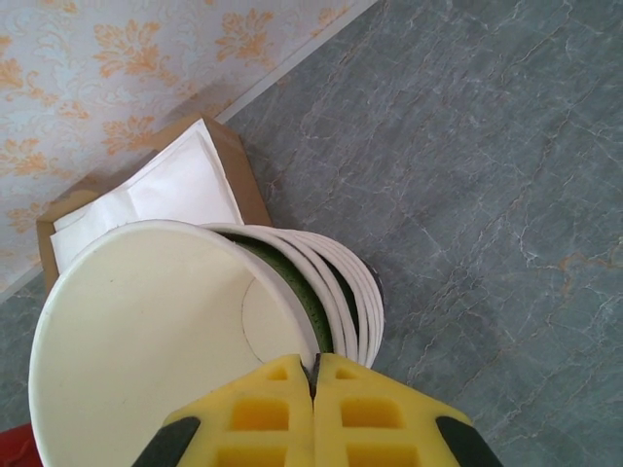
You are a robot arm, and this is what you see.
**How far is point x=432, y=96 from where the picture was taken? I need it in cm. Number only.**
30.0

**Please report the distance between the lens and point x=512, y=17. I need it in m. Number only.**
0.286

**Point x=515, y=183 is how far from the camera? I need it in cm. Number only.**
27.1

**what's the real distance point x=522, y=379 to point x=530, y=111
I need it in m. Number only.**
0.189

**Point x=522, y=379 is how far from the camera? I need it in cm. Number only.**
25.4

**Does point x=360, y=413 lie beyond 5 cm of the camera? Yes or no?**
yes

